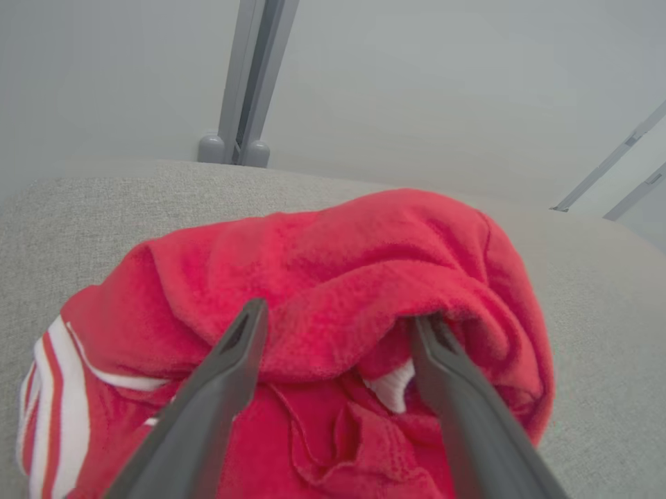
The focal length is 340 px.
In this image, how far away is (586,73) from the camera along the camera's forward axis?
68.6 cm

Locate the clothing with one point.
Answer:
(331,277)

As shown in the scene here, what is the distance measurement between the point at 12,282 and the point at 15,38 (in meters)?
0.384

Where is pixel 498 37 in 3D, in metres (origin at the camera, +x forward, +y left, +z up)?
(0.567, -0.277, 0.356)

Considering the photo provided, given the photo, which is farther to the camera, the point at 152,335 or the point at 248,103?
the point at 248,103

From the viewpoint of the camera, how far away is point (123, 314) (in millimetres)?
113

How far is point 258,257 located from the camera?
121mm

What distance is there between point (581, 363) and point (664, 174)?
970 millimetres

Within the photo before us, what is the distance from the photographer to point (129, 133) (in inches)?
19.72

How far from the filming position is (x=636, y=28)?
2.039 ft

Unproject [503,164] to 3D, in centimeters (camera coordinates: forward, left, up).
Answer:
(84.9, -42.2, 21.1)

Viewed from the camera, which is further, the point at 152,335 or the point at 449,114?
the point at 449,114

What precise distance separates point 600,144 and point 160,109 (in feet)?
3.469

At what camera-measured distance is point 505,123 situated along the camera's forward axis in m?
0.738

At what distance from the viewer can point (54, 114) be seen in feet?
1.454

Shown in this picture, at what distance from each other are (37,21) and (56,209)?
1.084ft

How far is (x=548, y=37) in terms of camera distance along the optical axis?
0.591 m

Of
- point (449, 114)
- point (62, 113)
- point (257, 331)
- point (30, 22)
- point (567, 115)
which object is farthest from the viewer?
point (567, 115)
